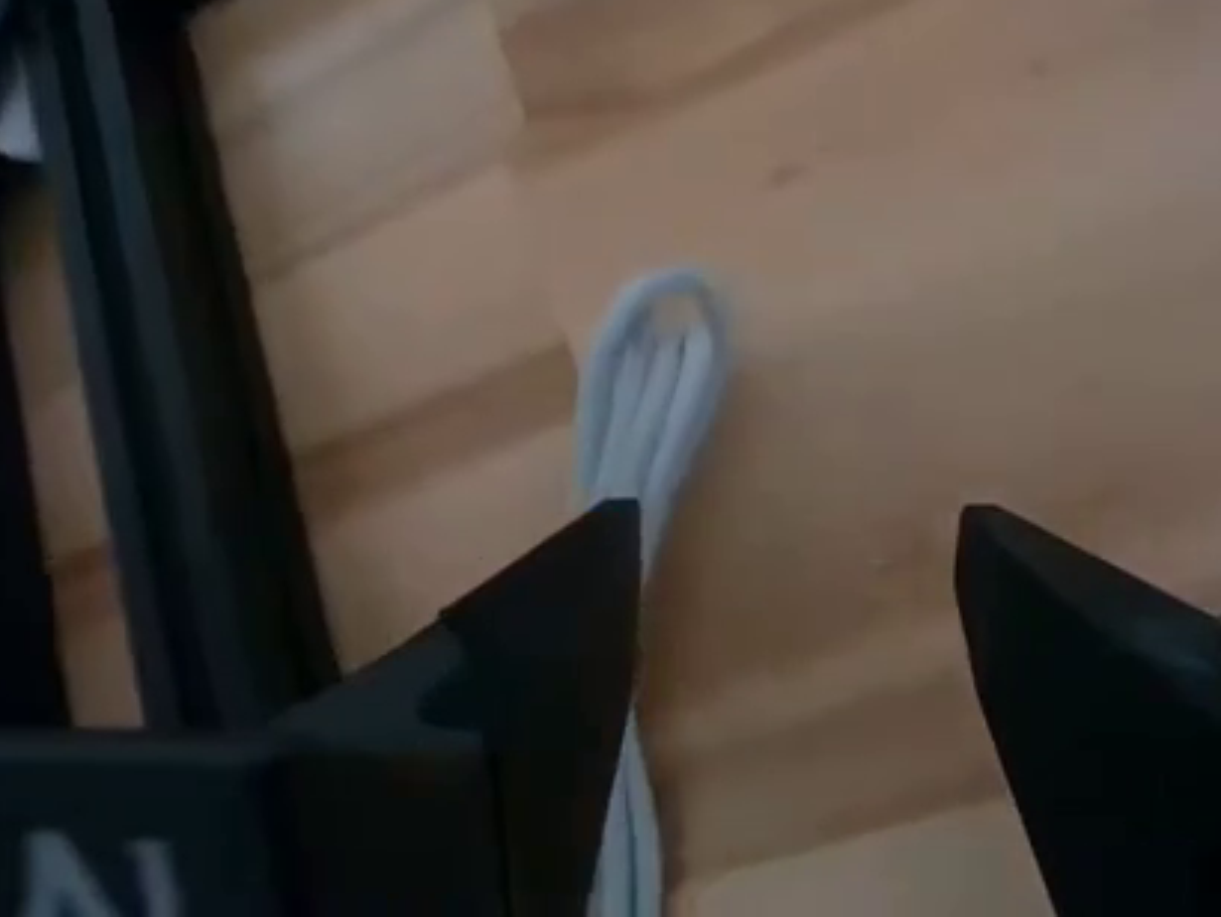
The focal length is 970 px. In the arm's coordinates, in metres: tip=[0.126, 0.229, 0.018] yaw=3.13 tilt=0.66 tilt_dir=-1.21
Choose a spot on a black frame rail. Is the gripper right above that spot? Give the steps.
Black frame rail: at (123, 355)
Where the gripper would land: (858, 576)
Error right in the picture ≈ -0.121 m
Error up in the picture ≈ 0.039 m
Picture right, in the arm's axes = (cos(yaw), sin(yaw)) = (cos(3.13), sin(3.13)) = (-1.000, 0.012)
Picture up, in the arm's axes = (-sin(yaw), cos(yaw)) = (-0.012, -1.000)
Move = error right × picture right + error up × picture up = -0.121 × (-1.000, 0.012) + 0.039 × (-0.012, -1.000) = (0.121, -0.040) m
Target = tip + move = (0.126, 0.229) + (0.121, -0.040) = (0.247, 0.189) m
Length of the move = √(0.121² + (-0.040)²) = 0.127 m
Lined up (within 0.02 m)? 0.127 ≥ 0.02, so no
